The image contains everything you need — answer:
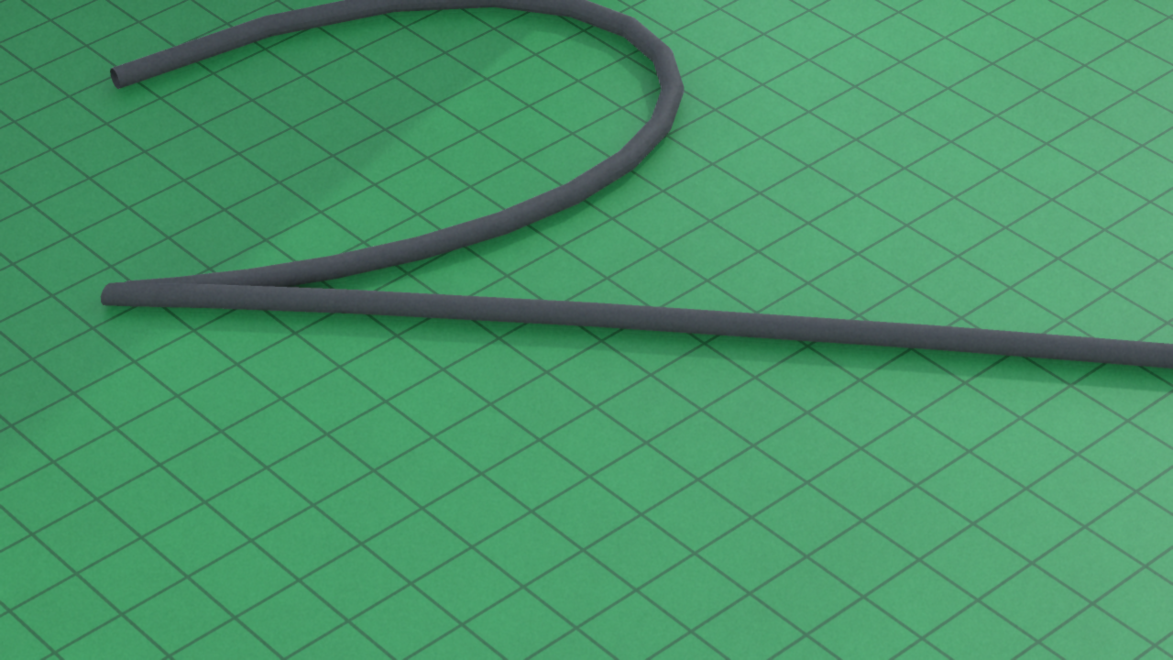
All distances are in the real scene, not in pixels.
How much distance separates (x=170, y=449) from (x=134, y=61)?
0.367 ft

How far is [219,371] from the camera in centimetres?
53.1

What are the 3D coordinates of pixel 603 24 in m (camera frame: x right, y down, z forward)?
(0.003, -0.060, 0.610)

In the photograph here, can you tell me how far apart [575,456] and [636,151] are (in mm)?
83

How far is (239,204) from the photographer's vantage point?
0.568 m

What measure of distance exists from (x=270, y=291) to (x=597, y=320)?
0.189 feet

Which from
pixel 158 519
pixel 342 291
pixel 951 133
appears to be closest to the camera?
pixel 158 519

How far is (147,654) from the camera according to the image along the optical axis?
1.564 ft

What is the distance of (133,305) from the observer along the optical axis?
1.783 feet

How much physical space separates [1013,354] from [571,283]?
79mm

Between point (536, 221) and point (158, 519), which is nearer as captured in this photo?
point (158, 519)

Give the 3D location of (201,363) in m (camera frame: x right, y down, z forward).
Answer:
(-0.066, 0.006, 0.532)

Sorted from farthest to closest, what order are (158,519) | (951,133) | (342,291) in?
1. (951,133)
2. (342,291)
3. (158,519)

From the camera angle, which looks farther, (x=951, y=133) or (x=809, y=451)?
(x=951, y=133)

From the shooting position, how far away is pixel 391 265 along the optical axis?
21.71 inches

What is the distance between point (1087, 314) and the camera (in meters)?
0.539

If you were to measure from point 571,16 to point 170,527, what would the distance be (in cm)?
16.2

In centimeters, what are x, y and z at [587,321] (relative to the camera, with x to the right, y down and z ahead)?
(0.0, -0.2, 53.6)

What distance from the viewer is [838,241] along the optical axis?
557mm

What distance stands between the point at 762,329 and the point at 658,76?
8.1 centimetres

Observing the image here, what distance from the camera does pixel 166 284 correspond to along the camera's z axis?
0.543 meters

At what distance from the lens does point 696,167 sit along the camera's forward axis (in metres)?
0.576
